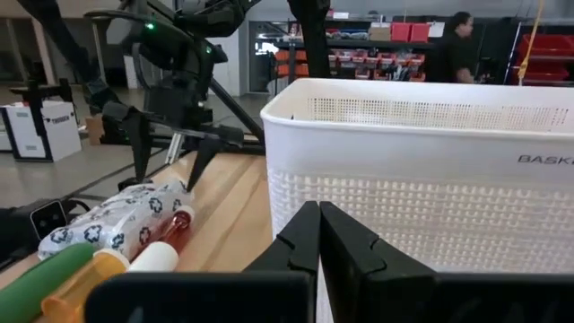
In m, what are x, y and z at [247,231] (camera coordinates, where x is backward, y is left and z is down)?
(-0.436, 0.061, 0.102)

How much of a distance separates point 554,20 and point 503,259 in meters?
4.838

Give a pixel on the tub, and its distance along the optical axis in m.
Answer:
(421,179), 0.137 m

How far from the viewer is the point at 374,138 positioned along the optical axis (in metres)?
0.133

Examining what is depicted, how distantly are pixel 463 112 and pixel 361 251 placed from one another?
385mm

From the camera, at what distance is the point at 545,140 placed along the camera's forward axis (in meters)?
0.120

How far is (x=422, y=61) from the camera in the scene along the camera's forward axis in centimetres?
208.6

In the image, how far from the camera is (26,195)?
232.8 cm

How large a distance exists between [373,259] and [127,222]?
37.8 cm

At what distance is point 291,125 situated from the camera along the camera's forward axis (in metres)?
0.141

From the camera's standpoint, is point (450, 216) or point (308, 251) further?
point (450, 216)

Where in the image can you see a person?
(462, 40)

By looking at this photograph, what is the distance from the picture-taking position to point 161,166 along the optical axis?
0.667m

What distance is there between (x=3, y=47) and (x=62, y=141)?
258.8cm

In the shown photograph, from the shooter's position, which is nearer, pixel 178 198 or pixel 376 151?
pixel 376 151

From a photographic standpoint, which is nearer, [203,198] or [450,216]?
[450,216]

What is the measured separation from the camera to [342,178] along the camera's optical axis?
0.145m

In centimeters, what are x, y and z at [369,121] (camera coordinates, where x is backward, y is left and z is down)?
(-39.8, -11.1, -5.7)

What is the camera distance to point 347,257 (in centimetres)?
6.8
